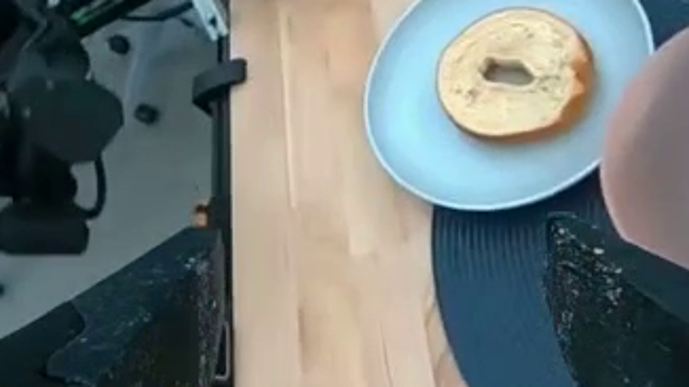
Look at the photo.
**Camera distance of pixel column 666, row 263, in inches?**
Approximately 3.5 in.

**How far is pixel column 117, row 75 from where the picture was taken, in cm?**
Approximately 217.9 cm.

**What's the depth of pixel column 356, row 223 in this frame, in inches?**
Approximately 19.5 in.

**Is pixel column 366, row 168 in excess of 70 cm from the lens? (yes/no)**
No.

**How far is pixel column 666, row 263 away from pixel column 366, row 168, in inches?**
Approximately 16.7 in.

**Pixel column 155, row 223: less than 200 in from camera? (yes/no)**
Yes.

